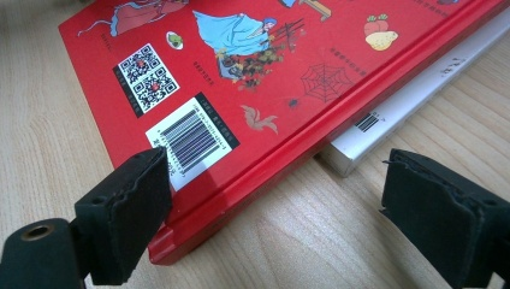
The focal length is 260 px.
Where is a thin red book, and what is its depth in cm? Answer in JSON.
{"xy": [232, 81], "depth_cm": 10.2}
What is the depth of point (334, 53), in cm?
9.7
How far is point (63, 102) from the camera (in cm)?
15.8
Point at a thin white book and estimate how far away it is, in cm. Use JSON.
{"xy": [342, 153], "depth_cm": 10.7}
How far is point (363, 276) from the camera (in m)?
0.099
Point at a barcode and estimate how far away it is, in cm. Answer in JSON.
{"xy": [191, 142], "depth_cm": 9.5}
